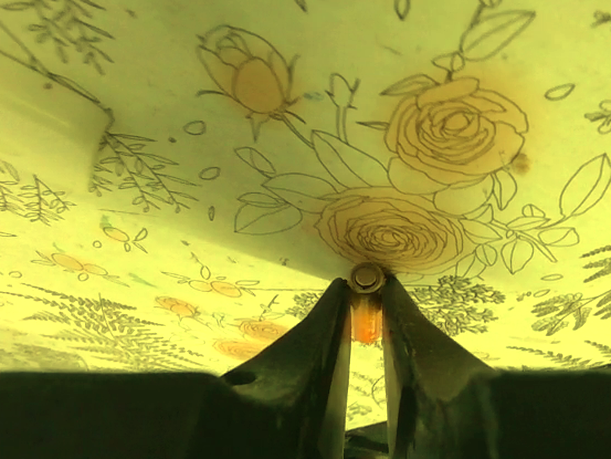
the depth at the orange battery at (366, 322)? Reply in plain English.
0.149 meters from the camera.
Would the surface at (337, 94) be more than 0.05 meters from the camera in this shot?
yes
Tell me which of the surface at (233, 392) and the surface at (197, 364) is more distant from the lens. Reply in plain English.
That would be the surface at (197, 364).
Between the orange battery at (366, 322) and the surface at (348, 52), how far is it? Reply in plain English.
Estimated: 0.092 meters.
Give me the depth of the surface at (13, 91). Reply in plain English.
Close to 0.106 meters.
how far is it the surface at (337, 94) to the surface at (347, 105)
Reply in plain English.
About 0.003 meters apart.
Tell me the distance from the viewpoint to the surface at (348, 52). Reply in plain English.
I'd say 0.079 meters.
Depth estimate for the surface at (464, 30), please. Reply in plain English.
It's about 0.070 meters away.
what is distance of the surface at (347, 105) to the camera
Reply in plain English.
Estimated at 0.089 meters.
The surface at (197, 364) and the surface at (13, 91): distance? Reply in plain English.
They're about 0.216 meters apart.
